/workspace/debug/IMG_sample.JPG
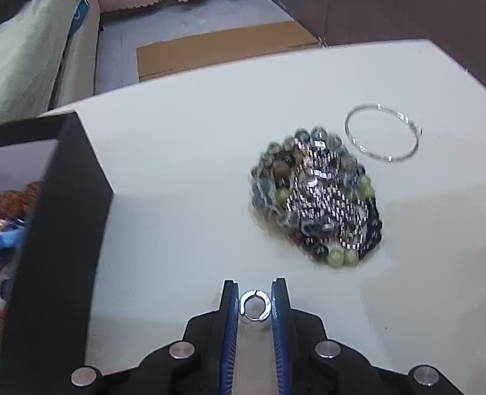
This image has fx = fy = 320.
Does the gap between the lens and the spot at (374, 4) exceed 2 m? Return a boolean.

false

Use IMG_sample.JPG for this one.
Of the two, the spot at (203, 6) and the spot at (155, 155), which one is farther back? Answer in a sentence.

As for the spot at (203, 6) and the spot at (155, 155), the farther away is the spot at (203, 6).

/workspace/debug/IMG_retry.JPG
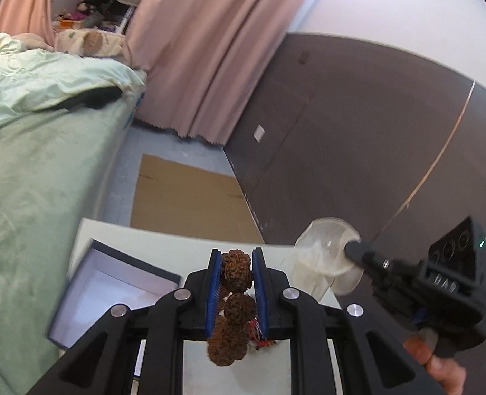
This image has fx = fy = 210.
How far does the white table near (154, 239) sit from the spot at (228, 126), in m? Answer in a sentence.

A straight line from the spot at (228, 126) to the white table near (154, 239) would be 1.557 m long.

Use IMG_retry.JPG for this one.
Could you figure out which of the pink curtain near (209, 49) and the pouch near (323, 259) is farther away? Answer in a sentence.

Seen from the camera, of the pink curtain near (209, 49) and the pouch near (323, 259) the further one is the pink curtain.

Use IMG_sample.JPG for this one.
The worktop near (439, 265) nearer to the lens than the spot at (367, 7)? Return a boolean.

true

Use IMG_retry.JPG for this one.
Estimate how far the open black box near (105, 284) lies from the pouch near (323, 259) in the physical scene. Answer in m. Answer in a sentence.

From the pouch near (323, 259) to the open black box near (105, 284) it is 0.239 m.

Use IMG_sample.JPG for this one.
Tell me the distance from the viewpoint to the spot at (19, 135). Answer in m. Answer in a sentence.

In camera coordinates, the spot at (19, 135) has a depth of 0.133 m.

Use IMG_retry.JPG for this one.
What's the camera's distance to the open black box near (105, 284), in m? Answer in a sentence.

The camera sees the open black box near (105, 284) at a depth of 0.199 m.

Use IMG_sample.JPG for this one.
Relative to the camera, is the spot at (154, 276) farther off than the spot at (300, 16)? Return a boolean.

false

